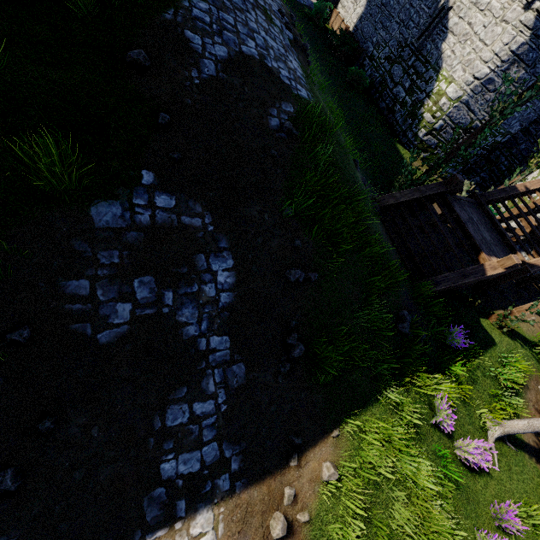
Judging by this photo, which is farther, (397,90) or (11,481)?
(397,90)

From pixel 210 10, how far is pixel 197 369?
7.13 m

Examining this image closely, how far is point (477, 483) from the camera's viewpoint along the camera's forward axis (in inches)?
254

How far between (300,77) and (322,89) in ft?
24.5

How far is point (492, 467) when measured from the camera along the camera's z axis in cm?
691

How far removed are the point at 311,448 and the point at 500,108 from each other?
1123 cm

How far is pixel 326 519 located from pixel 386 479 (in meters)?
1.37

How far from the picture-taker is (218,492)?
4.06 m

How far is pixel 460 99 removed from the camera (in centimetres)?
1495

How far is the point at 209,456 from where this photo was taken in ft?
13.5

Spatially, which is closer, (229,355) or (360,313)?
(229,355)

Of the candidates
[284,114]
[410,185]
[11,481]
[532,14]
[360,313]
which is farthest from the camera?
[532,14]

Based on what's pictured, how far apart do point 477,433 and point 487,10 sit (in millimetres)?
19192

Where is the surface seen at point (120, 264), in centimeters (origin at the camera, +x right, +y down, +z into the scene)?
(-216, -8, 392)

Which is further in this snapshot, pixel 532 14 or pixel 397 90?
pixel 397 90

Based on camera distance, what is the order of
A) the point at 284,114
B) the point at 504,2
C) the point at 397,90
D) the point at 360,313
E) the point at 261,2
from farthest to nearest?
the point at 397,90 > the point at 504,2 > the point at 261,2 > the point at 284,114 > the point at 360,313

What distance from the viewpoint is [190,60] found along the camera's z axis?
515 cm

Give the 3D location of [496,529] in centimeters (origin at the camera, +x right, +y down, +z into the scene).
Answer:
(498, 571, 608)

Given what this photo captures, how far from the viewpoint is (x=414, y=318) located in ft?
20.6

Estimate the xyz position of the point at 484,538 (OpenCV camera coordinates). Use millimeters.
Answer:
(4342, 5464, 5609)

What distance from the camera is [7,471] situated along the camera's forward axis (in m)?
3.07

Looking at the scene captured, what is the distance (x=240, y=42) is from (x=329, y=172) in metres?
3.43

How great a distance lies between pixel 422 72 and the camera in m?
16.4
